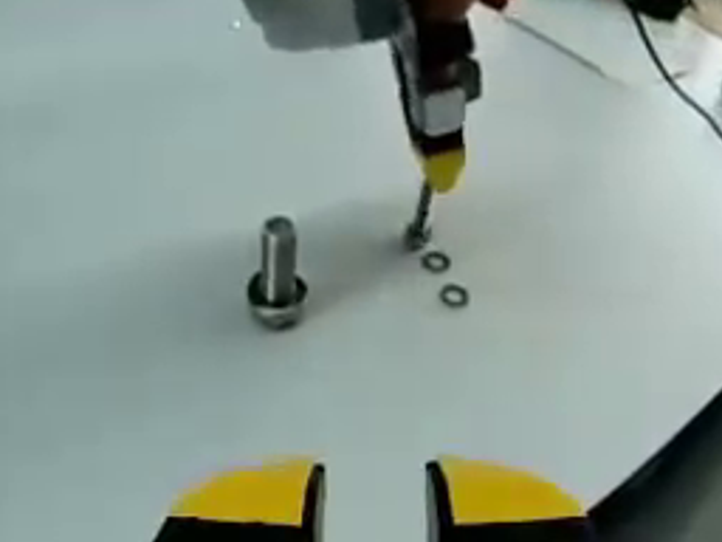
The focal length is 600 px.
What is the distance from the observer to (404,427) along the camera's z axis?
0.315 m

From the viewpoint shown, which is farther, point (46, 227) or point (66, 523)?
point (46, 227)

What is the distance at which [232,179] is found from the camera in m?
0.448

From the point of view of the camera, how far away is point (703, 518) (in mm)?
277

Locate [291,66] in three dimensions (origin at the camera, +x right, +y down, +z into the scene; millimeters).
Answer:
(-72, -210, 587)

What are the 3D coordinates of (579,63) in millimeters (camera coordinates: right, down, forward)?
(278, -256, 685)

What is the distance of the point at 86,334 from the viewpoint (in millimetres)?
331

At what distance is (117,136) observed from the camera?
471 millimetres

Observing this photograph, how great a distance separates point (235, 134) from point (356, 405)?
27.3 cm

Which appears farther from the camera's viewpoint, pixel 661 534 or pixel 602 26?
pixel 602 26

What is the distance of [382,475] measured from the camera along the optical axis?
0.294 meters

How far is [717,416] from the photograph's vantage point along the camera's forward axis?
1.084 feet

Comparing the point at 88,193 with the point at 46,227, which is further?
the point at 88,193

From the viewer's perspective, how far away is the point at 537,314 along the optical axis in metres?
0.383

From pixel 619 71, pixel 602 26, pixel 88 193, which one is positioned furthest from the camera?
pixel 602 26

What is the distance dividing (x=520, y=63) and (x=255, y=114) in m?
0.337

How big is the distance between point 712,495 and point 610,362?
11.1 cm

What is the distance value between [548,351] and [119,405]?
0.256 m

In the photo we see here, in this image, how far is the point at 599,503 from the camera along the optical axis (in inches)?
11.34

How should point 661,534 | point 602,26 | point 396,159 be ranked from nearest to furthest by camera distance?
point 661,534 → point 396,159 → point 602,26

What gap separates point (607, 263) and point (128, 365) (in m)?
0.340

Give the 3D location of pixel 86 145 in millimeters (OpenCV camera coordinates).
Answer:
(-233, -101, 459)

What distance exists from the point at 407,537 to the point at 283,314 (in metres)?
0.146
